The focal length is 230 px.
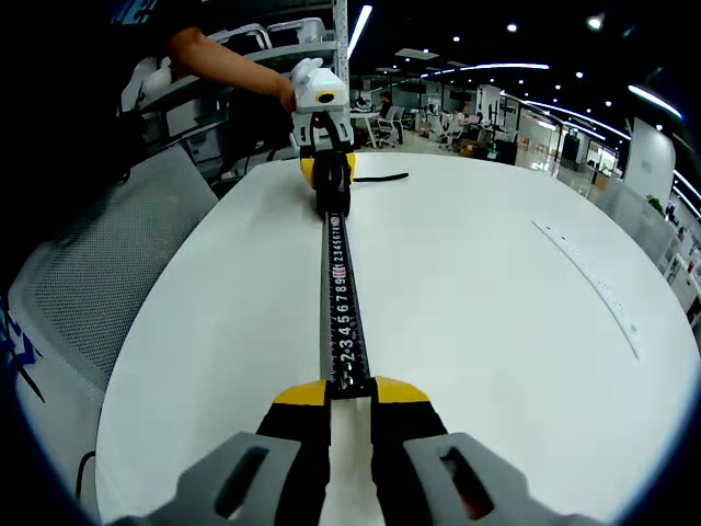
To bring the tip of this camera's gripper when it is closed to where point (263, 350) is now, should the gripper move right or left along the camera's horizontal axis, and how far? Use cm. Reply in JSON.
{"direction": "left", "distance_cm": 7.2}

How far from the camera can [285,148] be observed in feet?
3.343

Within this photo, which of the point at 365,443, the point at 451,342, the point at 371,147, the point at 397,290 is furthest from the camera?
the point at 371,147

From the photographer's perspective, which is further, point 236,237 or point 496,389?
point 236,237

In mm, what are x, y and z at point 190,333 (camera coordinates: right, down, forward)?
(-148, 56, 166)

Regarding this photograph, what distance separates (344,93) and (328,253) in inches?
9.72

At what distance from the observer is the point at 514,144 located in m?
3.335

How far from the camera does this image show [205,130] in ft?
3.314

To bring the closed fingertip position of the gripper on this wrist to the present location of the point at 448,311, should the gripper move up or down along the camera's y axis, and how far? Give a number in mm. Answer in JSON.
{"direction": "up", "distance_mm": 28}

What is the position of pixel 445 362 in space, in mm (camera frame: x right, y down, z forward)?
(65, 65, 147)

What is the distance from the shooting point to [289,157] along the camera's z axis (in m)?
0.989

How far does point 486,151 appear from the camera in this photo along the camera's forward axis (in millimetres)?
3552

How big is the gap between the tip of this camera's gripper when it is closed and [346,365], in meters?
0.011

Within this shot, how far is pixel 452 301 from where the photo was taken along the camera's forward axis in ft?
0.622

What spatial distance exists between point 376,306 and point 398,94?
6.195m

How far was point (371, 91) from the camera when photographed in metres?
4.350

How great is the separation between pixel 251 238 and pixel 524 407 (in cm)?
33.6

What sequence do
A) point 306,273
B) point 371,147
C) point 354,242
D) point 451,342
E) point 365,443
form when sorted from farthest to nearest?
point 371,147 > point 354,242 > point 306,273 > point 451,342 > point 365,443

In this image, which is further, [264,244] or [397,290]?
[264,244]

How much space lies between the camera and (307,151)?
309mm

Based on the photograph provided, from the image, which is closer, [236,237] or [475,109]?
[236,237]

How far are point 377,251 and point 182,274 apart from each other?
0.239 m

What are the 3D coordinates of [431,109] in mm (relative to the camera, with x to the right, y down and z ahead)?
(1950, -4089, 4542)

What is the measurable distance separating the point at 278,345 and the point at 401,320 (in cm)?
9.7

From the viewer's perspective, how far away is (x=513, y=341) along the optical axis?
0.499 feet

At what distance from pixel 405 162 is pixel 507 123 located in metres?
5.698

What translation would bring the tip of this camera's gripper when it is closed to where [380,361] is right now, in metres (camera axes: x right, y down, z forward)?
(0.015, 0.001, 0.026)
